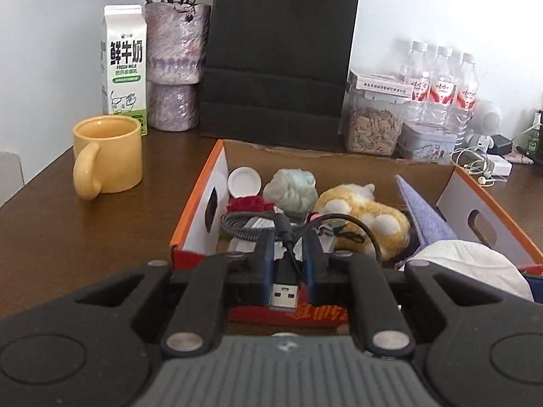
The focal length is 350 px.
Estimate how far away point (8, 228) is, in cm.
30.1
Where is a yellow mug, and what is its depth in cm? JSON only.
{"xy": [106, 142], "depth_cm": 38.2}
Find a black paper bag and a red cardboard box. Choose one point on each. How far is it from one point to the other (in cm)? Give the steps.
Black paper bag: pixel (281, 25), depth ~ 58.3 cm
Red cardboard box: pixel (475, 217), depth ~ 38.7 cm
Difference in the image plane ~ 38.6 cm
Depth difference = 58.3 - 38.7 = 19.6 cm
Distance = sqrt(difference in the image plane**2 + depth difference**2) = sqrt(38.6**2 + 19.6**2) = 43.3 cm
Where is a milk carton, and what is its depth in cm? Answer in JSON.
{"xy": [124, 46], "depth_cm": 52.5}
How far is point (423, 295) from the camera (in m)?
0.08
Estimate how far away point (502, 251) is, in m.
0.32
